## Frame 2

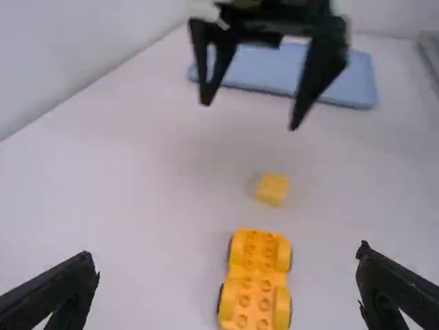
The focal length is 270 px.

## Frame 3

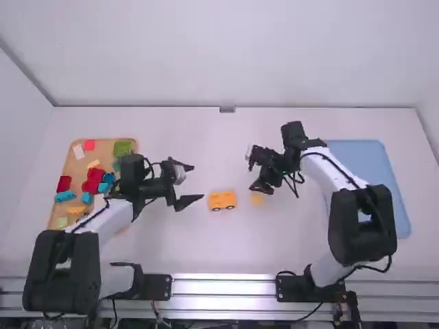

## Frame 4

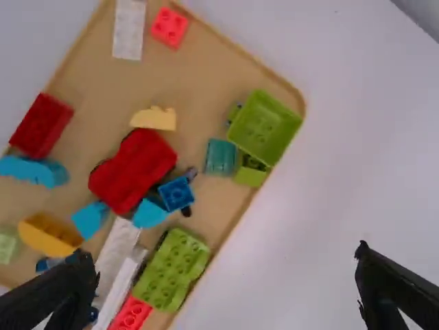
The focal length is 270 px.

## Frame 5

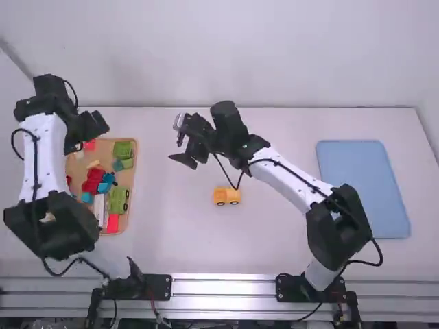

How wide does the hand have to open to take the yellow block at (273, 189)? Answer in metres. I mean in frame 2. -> 0.036 metres
